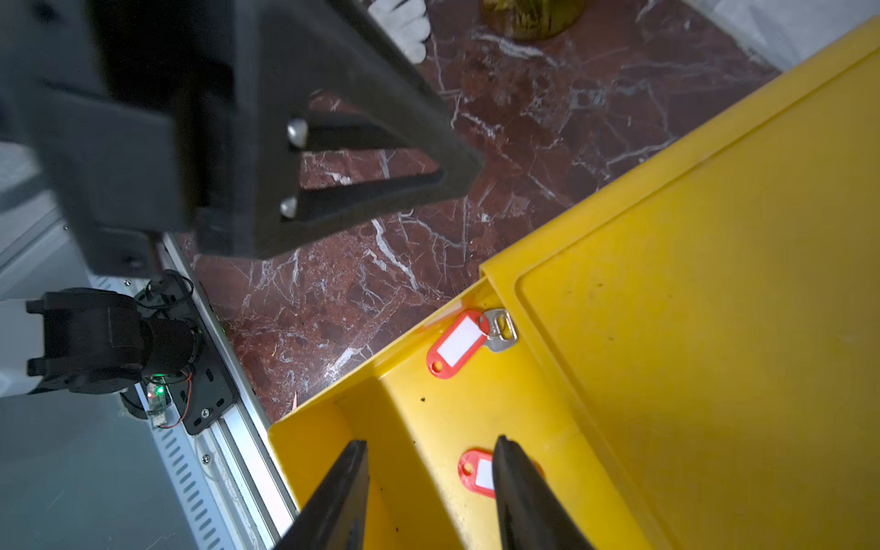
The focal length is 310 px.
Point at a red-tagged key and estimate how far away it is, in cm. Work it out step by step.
Location: (459, 342)
Edge pixels: (432, 374), (483, 315)
Size in pixels = sqrt((483 - 432)^2 + (374 - 315)^2) = 78 px
True size: about 4.9 cm
Depth = focal length * true size / size in pixels = 310 * 4.9 / 78 = 19.5 cm
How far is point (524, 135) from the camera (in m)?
0.39
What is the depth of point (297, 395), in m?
0.37
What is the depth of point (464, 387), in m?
0.20
